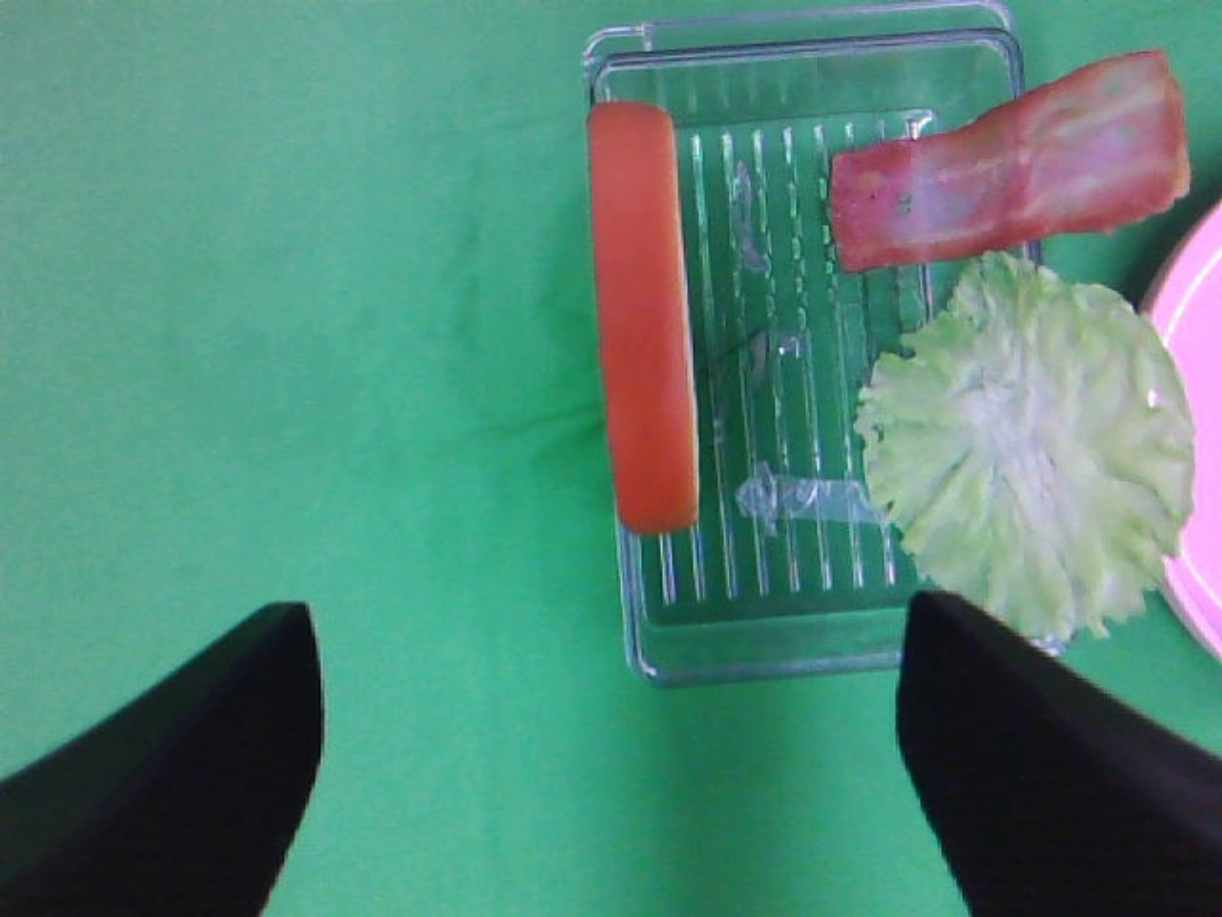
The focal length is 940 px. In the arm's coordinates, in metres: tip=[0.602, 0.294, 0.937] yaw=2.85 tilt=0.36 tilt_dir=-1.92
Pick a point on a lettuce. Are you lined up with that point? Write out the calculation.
Lettuce: at (1033, 449)
Spot straight below the gripper: (581, 504)
Gap right in the picture ≈ 0.137 m
Gap up in the picture ≈ 0.023 m
Picture right, in the arm's axes = (cos(yaw), sin(yaw)) = (cos(2.85), sin(2.85)) = (-0.958, 0.287)
Picture up, in the arm's axes = (-sin(yaw), cos(yaw)) = (-0.287, -0.958)
Move = gap right × picture right + gap up × picture up = 0.137 × (-0.958, 0.287) + 0.023 × (-0.287, -0.958) = (-0.138, 0.017) m
Goal = tip + move = (0.602, 0.294) + (-0.138, 0.017) = (0.464, 0.311) m
Distance to move = √((-0.138)² + 0.017²) = 0.139 m
Lined up (within 0.02 m)? 0.139 ≥ 0.02, so no
